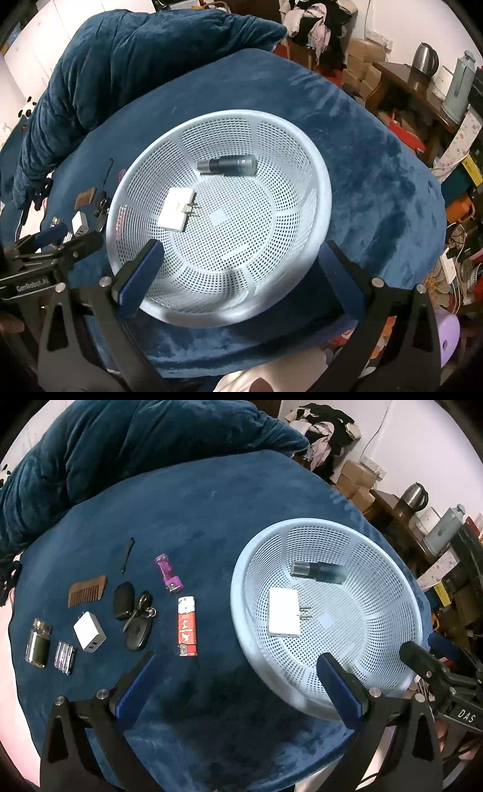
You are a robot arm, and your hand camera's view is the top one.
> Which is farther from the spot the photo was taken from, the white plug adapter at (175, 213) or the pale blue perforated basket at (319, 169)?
the white plug adapter
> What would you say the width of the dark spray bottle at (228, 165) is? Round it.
3 centimetres
